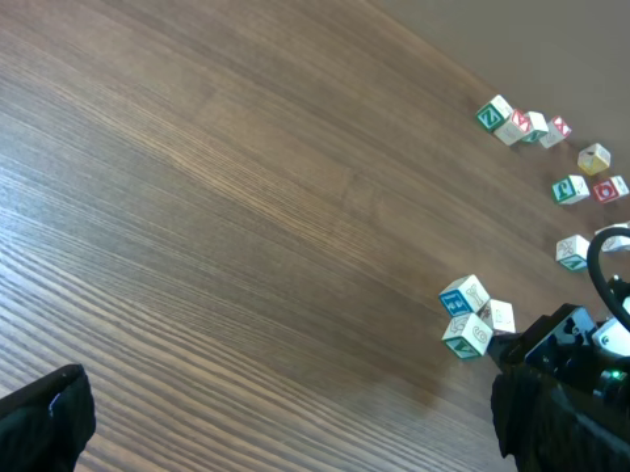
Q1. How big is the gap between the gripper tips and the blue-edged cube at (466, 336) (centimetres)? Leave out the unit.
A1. 33.6

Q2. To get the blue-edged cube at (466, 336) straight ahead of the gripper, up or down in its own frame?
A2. down

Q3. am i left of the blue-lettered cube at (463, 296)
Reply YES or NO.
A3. YES.

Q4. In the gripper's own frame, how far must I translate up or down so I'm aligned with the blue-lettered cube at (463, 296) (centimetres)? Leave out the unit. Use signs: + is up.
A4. -15.7

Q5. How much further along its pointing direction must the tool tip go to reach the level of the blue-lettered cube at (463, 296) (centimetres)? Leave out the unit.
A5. 26.8

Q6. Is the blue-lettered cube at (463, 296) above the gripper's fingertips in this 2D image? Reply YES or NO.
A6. YES.

